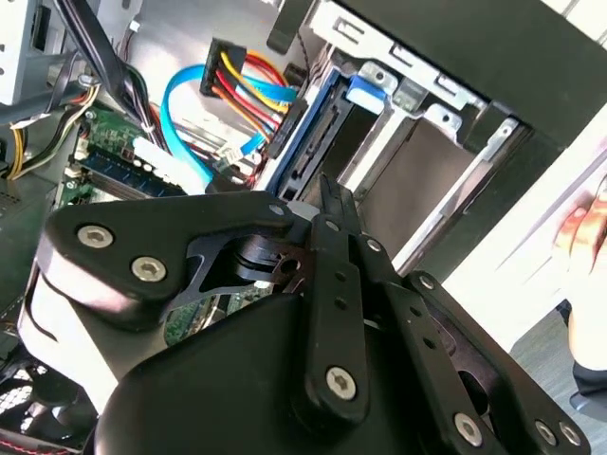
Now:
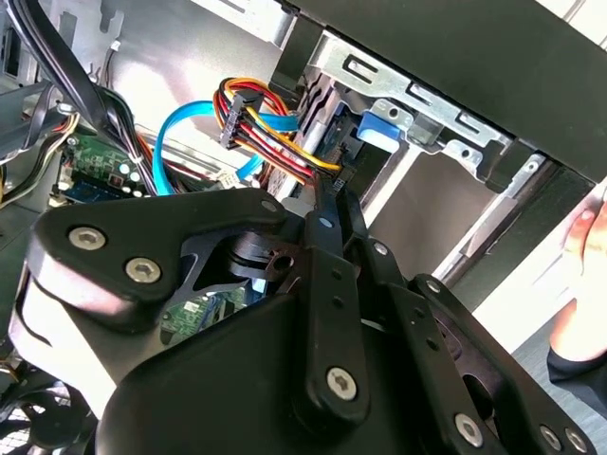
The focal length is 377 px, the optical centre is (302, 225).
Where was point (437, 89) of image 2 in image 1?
[417, 52]
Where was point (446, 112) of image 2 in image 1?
[425, 75]
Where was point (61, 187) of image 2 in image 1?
[77, 156]
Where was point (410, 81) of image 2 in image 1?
[393, 42]
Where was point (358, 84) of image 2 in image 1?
[347, 46]
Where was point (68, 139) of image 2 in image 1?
[86, 113]
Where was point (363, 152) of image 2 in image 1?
[353, 114]
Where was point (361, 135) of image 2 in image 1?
[351, 97]
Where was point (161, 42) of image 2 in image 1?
[178, 25]
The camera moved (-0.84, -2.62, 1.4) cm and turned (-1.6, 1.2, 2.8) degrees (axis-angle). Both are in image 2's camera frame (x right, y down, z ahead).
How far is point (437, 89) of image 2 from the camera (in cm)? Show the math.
Match in image 1: (417, 52)
Lens distortion: small
With the camera's turn undone = (417, 52) rotated by (1.6, -1.2, -2.8) degrees = (401, 35)
Shift in y = 35 − 89 = -54 px
Pixels from centre = 35 − 225 = -190 px
Depth = (focal length × move down − pixels from centre × move ahead) / shift = (377 × (-2.62) − (-190) × 1.4) / (-54) = (-987.74 − (-266)) / (-54) = -721.74 / (-54) = 13.4 cm
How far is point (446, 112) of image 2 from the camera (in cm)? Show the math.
Match in image 1: (425, 75)
Lens distortion: small
With the camera's turn undone = (425, 75) rotated by (1.6, -1.2, -2.8) degrees = (410, 58)
Shift in y = 58 − 112 = -54 px
Pixels from centre = 58 − 225 = -167 px
Depth = (focal length × move down − pixels from centre × move ahead) / shift = (377 × (-2.62) − (-167) × 1.4) / (-54) = (-987.74 − (-233.8)) / (-54) = -753.94 / (-54) = 14.0 cm
